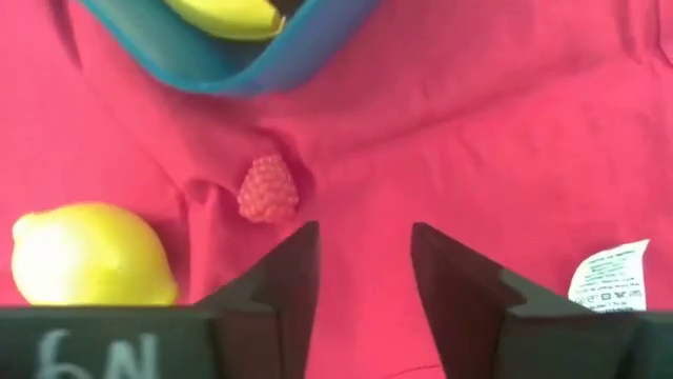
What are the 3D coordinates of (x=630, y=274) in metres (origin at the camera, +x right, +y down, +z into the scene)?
(0.111, 0.032, 0.127)

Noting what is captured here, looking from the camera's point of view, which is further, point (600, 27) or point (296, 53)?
point (600, 27)

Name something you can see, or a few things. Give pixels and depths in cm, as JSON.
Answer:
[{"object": "pebbled red raspberry", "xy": [267, 190], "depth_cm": 13.5}]

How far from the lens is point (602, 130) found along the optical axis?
0.126 meters

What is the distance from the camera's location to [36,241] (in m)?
0.115

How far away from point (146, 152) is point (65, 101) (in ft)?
0.145

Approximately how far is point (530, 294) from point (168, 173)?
13.4cm

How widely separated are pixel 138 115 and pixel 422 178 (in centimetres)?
11.8

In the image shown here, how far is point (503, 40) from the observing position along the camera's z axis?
0.413 ft

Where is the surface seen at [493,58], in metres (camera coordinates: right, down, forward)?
(0.060, -0.049, 0.127)

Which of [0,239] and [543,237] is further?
[0,239]

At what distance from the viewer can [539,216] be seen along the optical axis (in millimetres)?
132

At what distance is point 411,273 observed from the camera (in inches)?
5.51

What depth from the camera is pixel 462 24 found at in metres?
0.127

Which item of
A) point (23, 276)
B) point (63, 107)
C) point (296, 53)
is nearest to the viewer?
point (296, 53)

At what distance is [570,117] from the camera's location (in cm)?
12.7

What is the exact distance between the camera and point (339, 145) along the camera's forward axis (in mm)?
137

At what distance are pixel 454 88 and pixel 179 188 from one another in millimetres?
119
